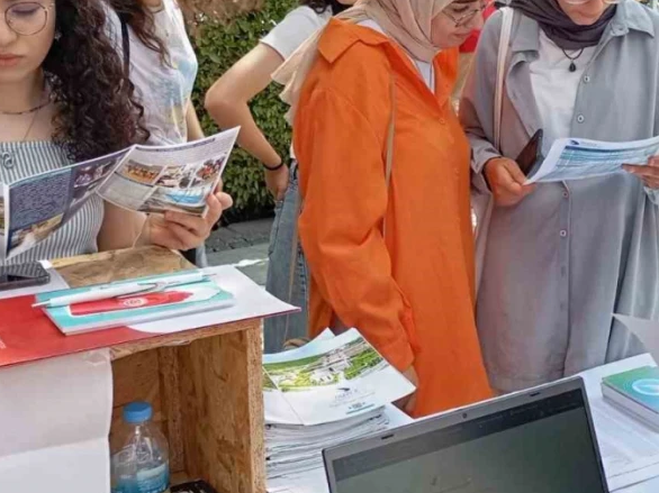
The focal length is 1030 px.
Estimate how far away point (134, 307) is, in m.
1.386
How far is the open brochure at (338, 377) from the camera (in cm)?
172.0
